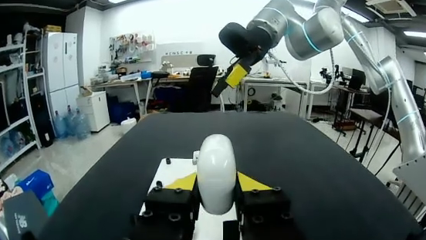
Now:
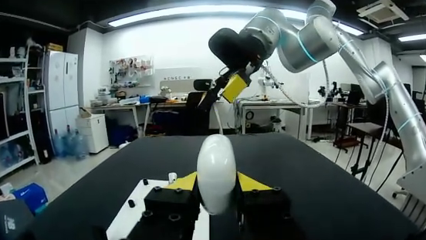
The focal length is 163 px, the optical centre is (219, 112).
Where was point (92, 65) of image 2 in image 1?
[91, 43]
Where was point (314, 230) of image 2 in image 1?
[327, 205]
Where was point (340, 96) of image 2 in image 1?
[342, 79]
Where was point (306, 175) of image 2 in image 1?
[316, 155]
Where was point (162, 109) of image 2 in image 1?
[164, 84]
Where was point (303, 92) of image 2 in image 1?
[305, 72]
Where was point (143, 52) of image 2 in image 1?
[144, 28]
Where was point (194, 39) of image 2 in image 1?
[198, 15]
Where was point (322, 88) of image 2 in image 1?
[324, 70]
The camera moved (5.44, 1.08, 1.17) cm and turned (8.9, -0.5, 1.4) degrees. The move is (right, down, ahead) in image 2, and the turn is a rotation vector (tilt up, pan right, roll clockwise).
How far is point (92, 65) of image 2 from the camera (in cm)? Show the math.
Same point in image 1: (91, 43)
Lens distortion: too large to triangulate
Depth ≈ 272.3 cm
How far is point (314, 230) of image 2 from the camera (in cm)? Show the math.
Same point in image 1: (327, 205)
Lens distortion: too large to triangulate
Depth ≈ 17.0 cm
